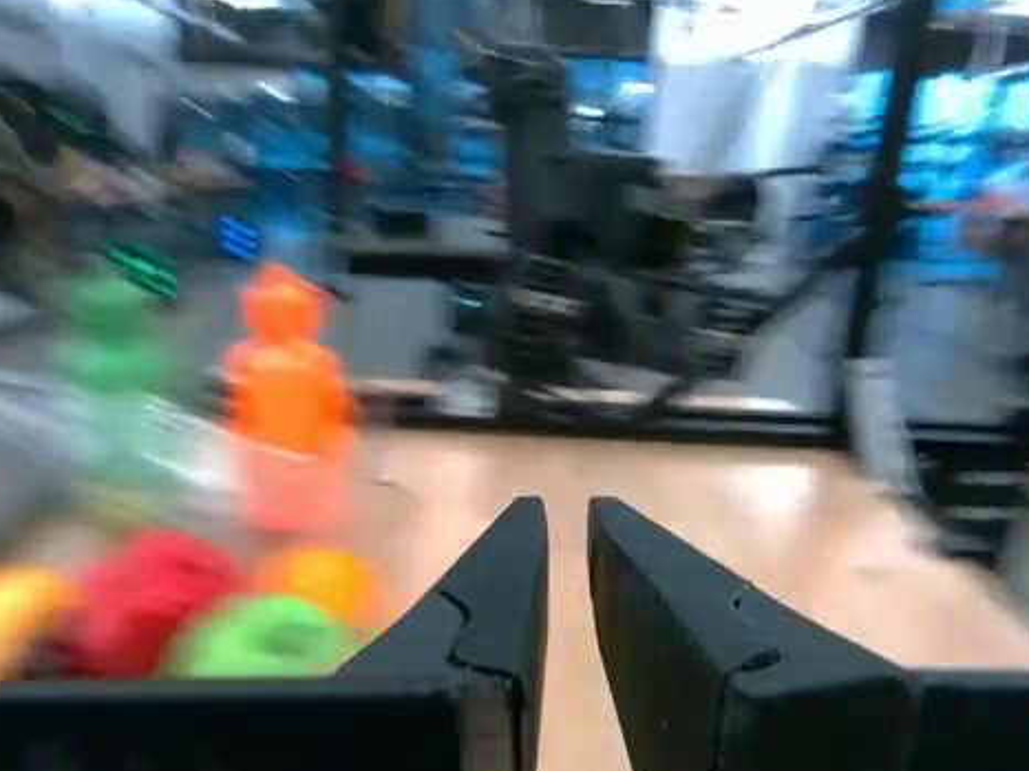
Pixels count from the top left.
> Let me know the length of the red fruit near (164, 579).
1. 7.9 cm
2. 11.7 cm
1
> Not the pixel distance, the real one: how far is the green apple near (270, 635) from the red fruit near (164, 579)?
1. 6.4 cm
2. 3.5 cm
1
> Please report the distance between the lens and the green apple.
1. 30.6 cm
2. 53.2 cm
1
